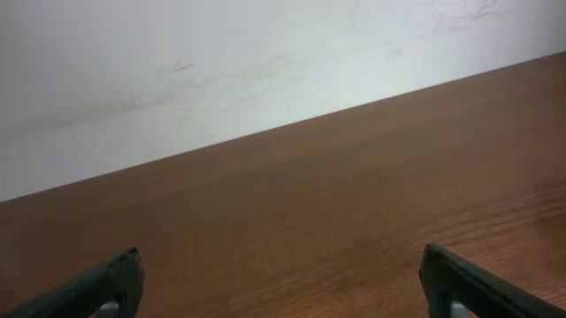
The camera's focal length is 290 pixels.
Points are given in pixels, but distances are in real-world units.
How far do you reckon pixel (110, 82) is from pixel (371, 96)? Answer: 54.3 centimetres
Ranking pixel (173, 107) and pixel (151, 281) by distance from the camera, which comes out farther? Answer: Pixel (173, 107)
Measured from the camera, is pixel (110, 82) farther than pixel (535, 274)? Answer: Yes
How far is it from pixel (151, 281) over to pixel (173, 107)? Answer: 35.5 centimetres
